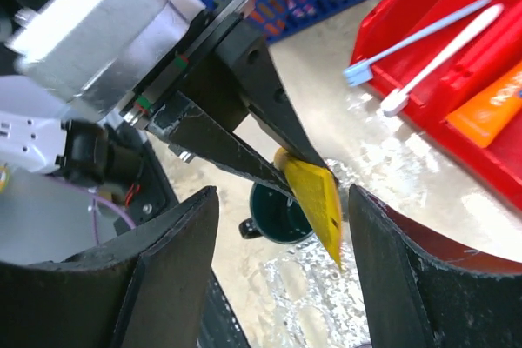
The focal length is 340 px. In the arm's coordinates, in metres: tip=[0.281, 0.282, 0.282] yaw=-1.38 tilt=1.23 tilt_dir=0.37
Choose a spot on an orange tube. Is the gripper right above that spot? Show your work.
Orange tube: pixel (507, 97)
Spot straight below the gripper: (302, 199)
Gap right in the picture ≈ 0.128 m
Gap up in the picture ≈ 0.118 m
Picture right, in the arm's axes = (cos(yaw), sin(yaw)) = (cos(-1.38), sin(-1.38)) = (0.190, -0.982)
Picture up, in the arm's axes = (-sin(yaw), cos(yaw)) = (0.982, 0.190)
Move = gap right * picture right + gap up * picture up = 0.128 * (0.190, -0.982) + 0.118 * (0.982, 0.190) = (0.140, -0.103) m
New position = tip + move = (0.281, 0.282) + (0.140, -0.103) = (0.421, 0.179) m
Length of the move = sqrt(0.140^2 + (-0.103)^2) = 0.174 m
Lined up (within 0.02 m)? 0.174 >= 0.02, so no
